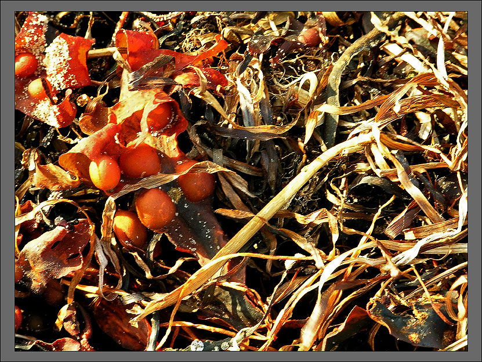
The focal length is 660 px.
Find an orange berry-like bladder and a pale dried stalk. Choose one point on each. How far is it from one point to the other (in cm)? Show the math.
Orange berry-like bladder: pixel (155, 208), depth ~ 25.3 cm
Pale dried stalk: pixel (256, 223), depth ~ 25.9 cm
Offset across the image ~ 4.0 cm
Depth offset = 25.9 - 25.3 = 0.6 cm
Total distance = sqrt(offset across the image**2 + depth offset**2) = sqrt(4.0**2 + 0.6**2) = 4.0 cm
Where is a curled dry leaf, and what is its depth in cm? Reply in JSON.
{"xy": [54, 253], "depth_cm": 26.1}
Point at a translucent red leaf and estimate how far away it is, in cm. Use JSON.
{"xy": [51, 69], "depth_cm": 27.3}
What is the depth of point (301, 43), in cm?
28.7
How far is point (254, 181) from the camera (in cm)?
27.8
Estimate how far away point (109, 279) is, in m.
0.269
